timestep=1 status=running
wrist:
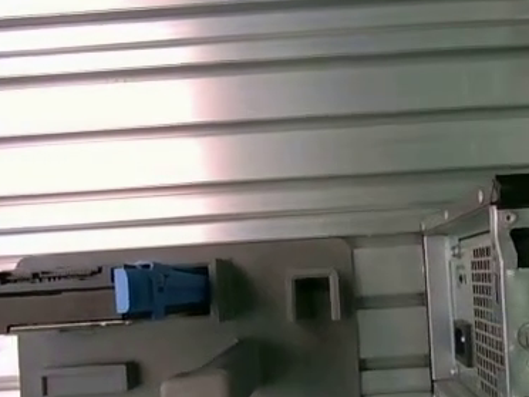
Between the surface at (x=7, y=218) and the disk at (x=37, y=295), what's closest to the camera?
The disk at (x=37, y=295)
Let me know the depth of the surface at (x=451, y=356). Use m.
0.329 meters
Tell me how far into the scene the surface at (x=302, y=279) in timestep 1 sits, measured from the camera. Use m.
0.324 meters
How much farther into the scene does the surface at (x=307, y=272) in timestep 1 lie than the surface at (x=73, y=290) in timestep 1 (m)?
0.098 meters
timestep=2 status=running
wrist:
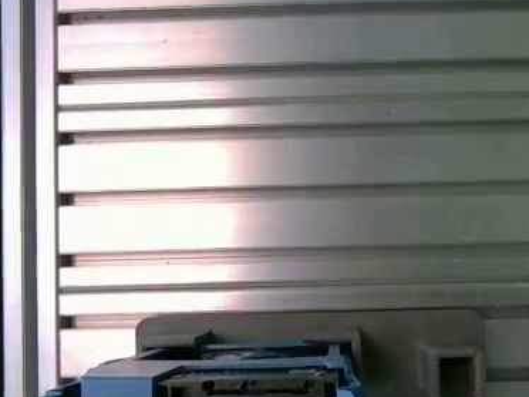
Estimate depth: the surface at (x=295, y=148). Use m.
0.369 meters
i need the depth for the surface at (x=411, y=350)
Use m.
0.337 meters
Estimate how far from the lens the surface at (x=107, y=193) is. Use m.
0.383 meters
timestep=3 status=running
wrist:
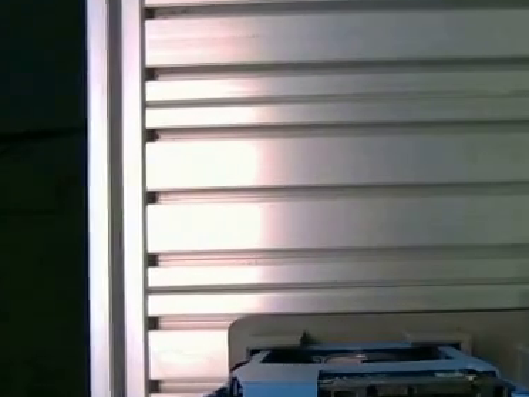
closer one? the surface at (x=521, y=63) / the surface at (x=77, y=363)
The surface at (x=521, y=63)
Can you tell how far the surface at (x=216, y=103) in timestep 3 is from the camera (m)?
0.374 meters
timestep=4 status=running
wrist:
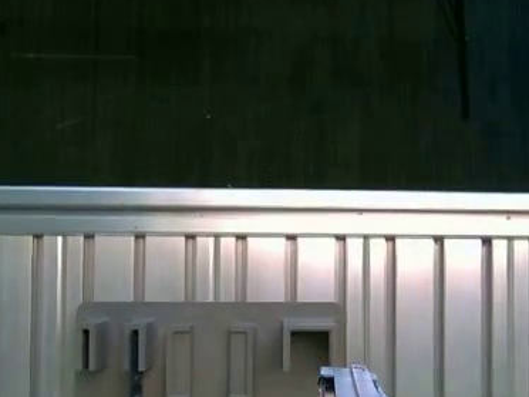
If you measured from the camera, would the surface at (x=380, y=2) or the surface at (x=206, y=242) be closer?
The surface at (x=206, y=242)
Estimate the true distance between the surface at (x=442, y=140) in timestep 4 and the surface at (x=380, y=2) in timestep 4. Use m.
0.345 meters
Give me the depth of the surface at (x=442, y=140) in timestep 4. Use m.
1.268 meters
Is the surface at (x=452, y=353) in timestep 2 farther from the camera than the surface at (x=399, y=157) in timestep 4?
No
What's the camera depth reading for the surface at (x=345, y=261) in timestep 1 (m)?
0.357 meters
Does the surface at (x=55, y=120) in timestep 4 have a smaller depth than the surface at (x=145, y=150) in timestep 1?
No
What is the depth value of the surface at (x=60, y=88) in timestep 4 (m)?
1.327 meters
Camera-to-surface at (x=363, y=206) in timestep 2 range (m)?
0.358 meters
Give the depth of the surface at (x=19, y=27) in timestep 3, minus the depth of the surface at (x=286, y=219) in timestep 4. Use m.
0.856 meters
